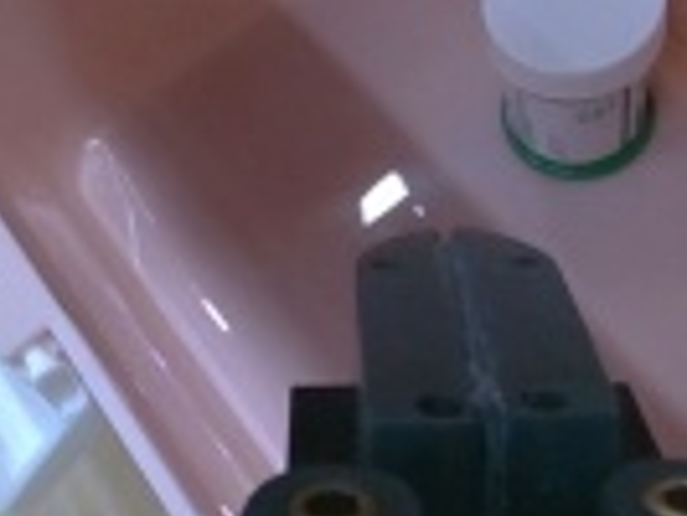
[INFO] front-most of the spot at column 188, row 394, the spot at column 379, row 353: The spot at column 379, row 353.
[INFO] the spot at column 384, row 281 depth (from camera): 4.3 inches.
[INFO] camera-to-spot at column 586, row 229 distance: 11.1 inches.
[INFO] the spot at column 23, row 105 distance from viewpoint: 11.6 inches.
